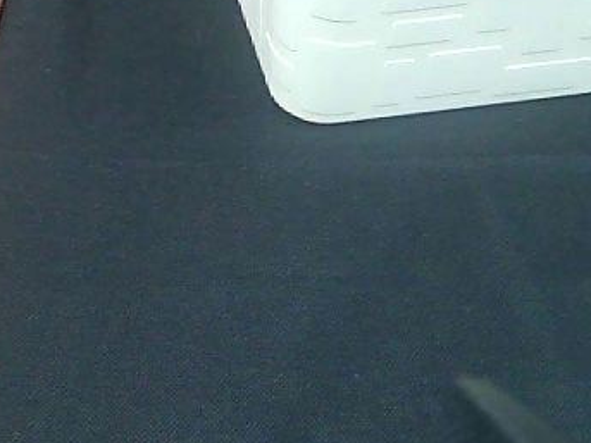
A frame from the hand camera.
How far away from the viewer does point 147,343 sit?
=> 369 mm
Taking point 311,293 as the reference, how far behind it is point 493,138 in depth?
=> 69 mm
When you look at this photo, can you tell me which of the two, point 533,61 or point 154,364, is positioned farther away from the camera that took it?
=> Point 533,61
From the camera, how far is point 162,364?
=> 364 mm
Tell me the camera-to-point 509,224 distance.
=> 429 mm
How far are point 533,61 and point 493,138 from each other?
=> 45 mm
